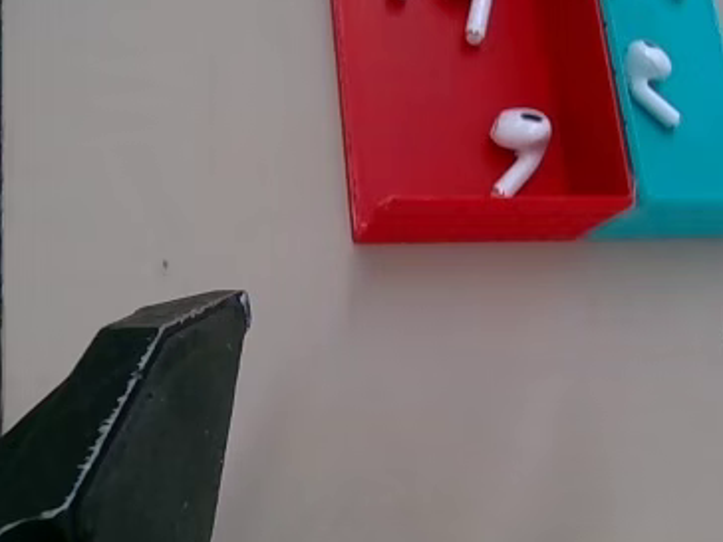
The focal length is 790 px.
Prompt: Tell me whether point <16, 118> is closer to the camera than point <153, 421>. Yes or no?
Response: no

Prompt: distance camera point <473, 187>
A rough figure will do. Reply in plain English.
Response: Looks like 233 mm.

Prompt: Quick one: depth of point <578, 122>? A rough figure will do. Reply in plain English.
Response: Maybe 237 mm.

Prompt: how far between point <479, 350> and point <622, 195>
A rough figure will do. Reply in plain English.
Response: They're about 60 mm apart.

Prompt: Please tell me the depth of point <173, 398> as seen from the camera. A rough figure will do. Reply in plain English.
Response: Around 78 mm.

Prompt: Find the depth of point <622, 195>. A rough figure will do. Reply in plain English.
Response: Point <622, 195> sits about 217 mm away.

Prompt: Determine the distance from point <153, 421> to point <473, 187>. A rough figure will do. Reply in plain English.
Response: 174 mm or so.

